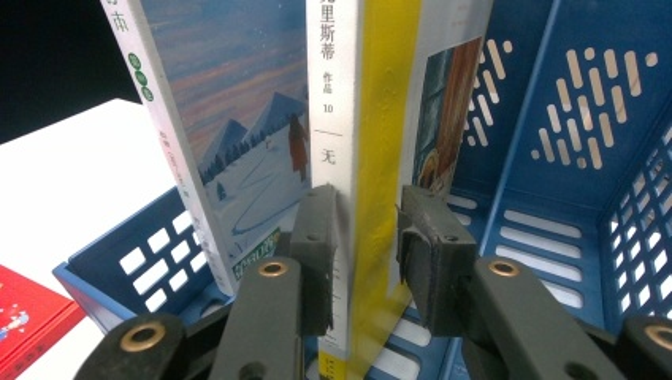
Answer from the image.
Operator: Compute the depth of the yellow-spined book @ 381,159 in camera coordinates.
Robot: The depth is 0.115 m.
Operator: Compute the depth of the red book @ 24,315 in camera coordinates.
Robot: The depth is 0.223 m.
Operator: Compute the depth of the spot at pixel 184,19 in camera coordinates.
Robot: The depth is 0.151 m.
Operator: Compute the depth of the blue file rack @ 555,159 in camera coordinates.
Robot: The depth is 0.269 m.
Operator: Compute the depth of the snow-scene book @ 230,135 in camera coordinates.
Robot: The depth is 0.192 m.
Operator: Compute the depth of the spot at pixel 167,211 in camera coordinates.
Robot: The depth is 0.196 m.
